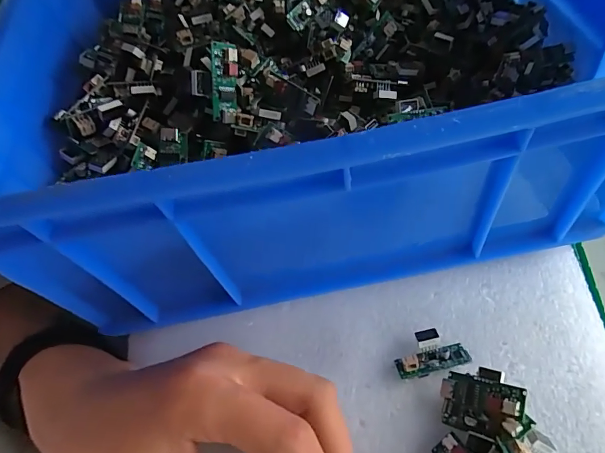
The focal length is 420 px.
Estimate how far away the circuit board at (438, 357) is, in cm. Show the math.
Opposite edges: (395, 366), (465, 348)
Physical span ~ 3.9 cm
Span in pixels = sqrt((465 - 395)**2 + (366 - 348)**2) = 72 px
Depth = focal length * physical span / span in pixels = 420 * 3.9 / 72 = 22.8 cm
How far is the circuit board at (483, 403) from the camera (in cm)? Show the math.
Opposite edges: (442, 403), (525, 403)
Physical span ~ 4.0 cm
Span in pixels = 525 - 442 = 83 px
Depth = focal length * physical span / span in pixels = 420 * 4.0 / 83 = 20.2 cm
